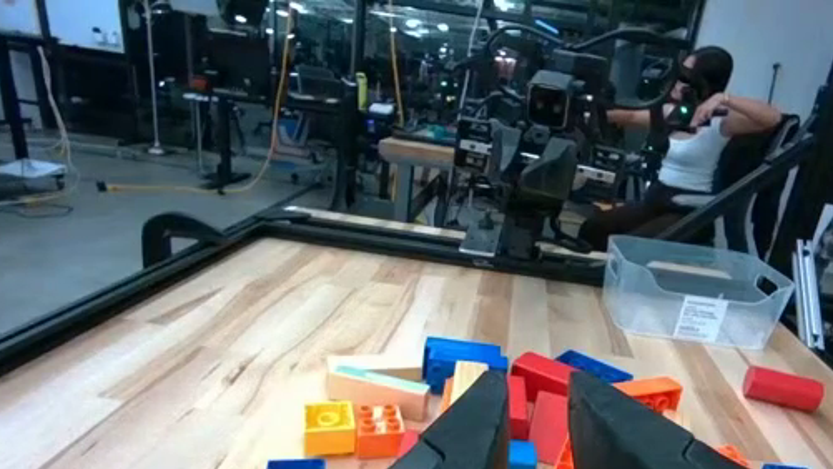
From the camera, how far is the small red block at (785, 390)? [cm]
about 41.4 cm
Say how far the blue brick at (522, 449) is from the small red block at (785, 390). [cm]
about 23.1 cm
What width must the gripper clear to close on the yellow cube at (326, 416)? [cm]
about 2.8 cm
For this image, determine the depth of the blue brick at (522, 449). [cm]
about 31.9 cm
